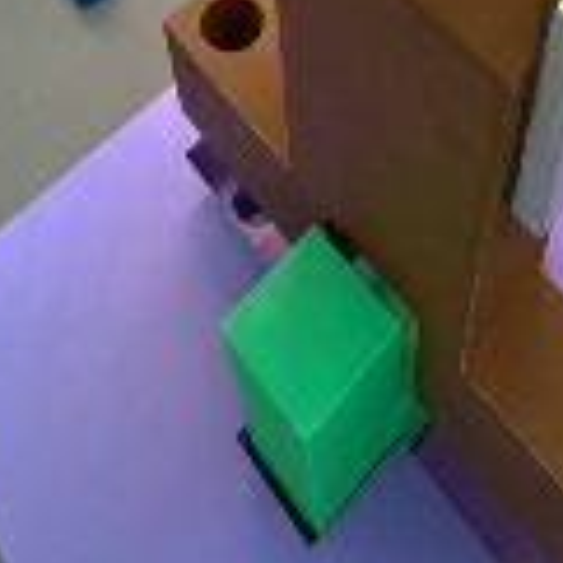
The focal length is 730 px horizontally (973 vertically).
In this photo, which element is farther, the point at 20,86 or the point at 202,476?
the point at 20,86

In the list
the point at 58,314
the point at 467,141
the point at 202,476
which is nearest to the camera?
the point at 467,141

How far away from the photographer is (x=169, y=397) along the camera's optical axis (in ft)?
0.74

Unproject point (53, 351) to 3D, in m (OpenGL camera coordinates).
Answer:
(-0.069, -0.016, -0.237)

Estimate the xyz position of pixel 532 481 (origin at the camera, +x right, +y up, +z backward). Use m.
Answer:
(0.059, -0.036, -0.169)

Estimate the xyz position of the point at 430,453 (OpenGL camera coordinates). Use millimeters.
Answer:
(48, -41, -232)

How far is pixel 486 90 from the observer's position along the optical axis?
0.12 metres

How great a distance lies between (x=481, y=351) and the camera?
6.87 inches

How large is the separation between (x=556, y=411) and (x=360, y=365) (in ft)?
0.16

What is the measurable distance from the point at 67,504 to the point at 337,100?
12.0cm

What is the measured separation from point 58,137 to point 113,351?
0.442ft

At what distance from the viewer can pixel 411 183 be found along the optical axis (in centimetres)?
15.1

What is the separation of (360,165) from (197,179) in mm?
103

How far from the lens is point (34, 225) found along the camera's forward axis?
256 mm

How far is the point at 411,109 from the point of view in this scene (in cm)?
13.8

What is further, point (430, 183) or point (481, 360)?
point (481, 360)

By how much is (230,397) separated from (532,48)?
0.14m

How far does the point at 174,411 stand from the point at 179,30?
0.09m

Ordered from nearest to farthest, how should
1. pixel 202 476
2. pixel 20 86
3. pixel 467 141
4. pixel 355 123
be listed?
pixel 467 141 < pixel 355 123 < pixel 202 476 < pixel 20 86

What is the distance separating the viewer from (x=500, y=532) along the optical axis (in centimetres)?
22.2

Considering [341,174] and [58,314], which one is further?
[58,314]

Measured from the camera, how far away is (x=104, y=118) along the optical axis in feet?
1.12

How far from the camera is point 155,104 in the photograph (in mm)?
271
